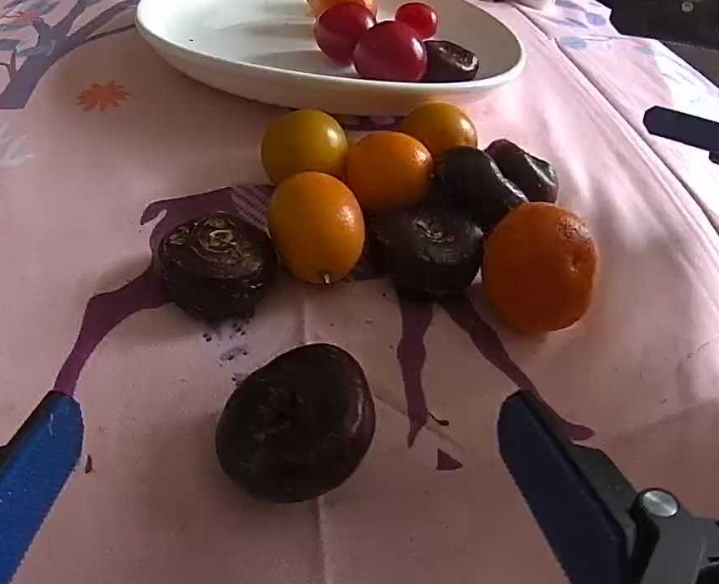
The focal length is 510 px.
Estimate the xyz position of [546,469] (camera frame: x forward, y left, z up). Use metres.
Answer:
(0.090, -0.037, -0.034)

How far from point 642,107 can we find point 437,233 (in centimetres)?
28.8

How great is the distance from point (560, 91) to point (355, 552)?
1.114 feet

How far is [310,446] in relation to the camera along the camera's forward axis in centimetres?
12.0

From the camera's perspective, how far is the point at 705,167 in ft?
1.006

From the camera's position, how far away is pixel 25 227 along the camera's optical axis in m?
0.181

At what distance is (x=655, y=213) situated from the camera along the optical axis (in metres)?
0.257

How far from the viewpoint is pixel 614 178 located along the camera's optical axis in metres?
0.275

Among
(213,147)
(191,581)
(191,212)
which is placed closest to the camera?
(191,581)

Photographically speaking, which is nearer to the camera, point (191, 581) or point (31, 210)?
point (191, 581)

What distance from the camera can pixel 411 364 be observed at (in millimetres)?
173

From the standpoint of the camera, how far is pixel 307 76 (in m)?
0.212

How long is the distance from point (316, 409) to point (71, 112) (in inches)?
8.76

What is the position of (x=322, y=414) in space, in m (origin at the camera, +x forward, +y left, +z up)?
(0.124, 0.009, -0.030)

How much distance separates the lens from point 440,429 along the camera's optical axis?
0.518 feet

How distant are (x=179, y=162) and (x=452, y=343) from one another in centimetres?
14.6

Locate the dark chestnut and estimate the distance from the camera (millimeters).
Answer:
(294, 423), 123 millimeters

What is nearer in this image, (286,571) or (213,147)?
(286,571)
